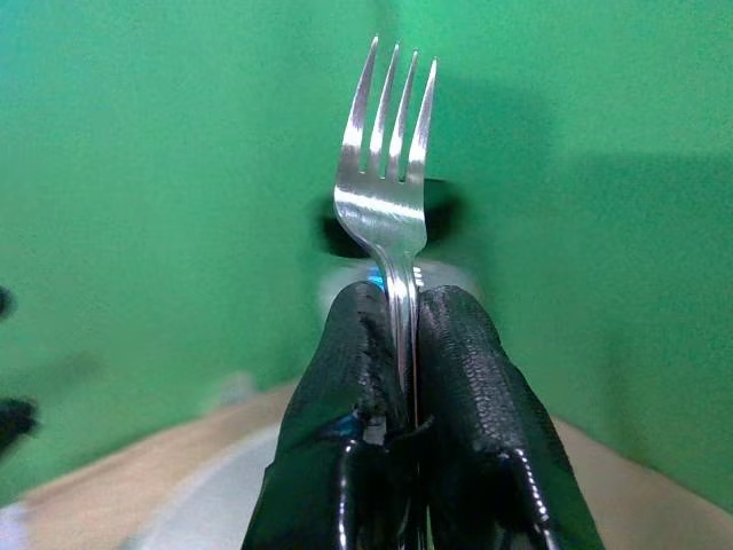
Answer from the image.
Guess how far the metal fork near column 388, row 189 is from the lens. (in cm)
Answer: 11.7 cm
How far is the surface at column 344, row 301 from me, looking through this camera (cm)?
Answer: 8.5 cm
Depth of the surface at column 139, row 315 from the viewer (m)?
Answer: 0.317 m
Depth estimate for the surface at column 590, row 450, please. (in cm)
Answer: 27.2 cm
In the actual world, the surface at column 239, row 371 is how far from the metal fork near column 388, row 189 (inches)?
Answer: 11.0 in
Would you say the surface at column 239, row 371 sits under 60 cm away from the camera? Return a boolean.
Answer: true
